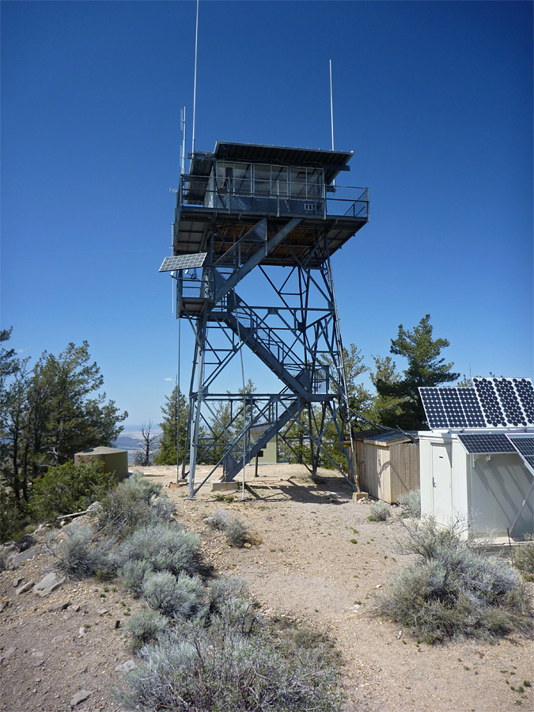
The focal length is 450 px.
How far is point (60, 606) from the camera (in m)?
8.031
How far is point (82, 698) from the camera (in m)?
5.727
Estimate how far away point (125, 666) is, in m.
6.277
